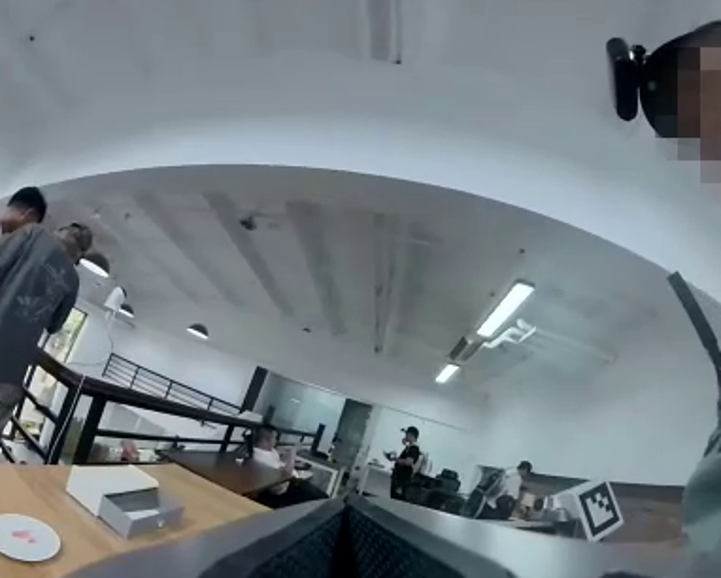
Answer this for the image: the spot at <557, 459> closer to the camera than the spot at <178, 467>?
no

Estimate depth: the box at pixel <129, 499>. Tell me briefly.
0.488 m or so.

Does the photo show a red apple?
no

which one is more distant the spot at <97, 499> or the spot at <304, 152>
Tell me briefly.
Farther: the spot at <304, 152>

